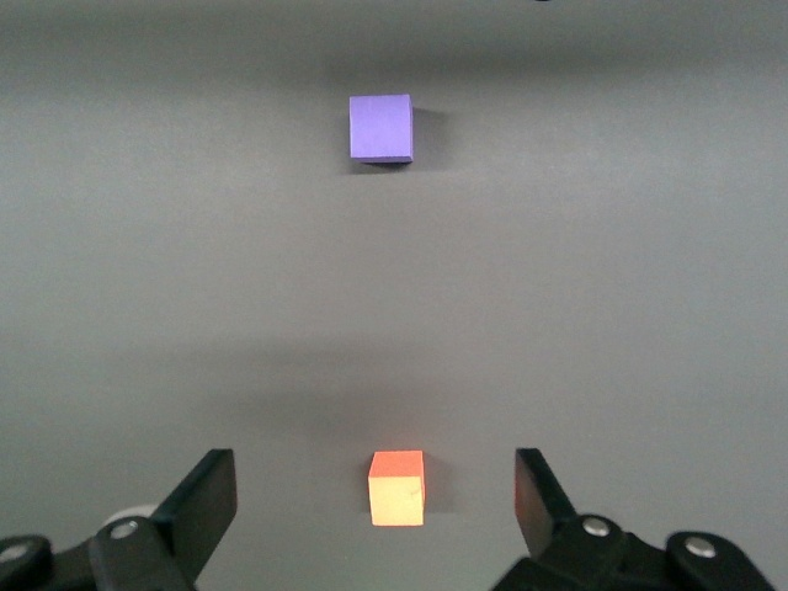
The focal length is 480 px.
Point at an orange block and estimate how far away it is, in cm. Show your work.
Location: (395, 488)
Edges: (396, 451), (396, 526)
Apparent size = 526 - 451 = 75 px
Real size ≈ 8.5 cm
Depth = focal length × real size / apparent size = 480 × 8.5 / 75 = 54.4 cm
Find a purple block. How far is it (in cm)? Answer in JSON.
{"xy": [382, 126], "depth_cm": 48.3}
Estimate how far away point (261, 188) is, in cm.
56.1
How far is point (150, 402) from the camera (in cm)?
61.7
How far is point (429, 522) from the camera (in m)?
0.613
